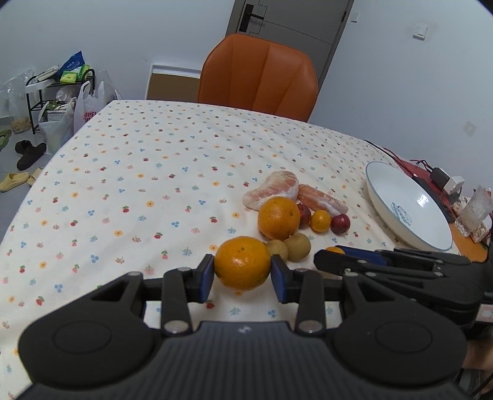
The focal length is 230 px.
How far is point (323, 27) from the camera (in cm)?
134.1
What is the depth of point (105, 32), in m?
1.118
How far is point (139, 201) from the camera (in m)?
0.218
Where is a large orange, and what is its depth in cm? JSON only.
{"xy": [242, 262], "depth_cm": 13.5}
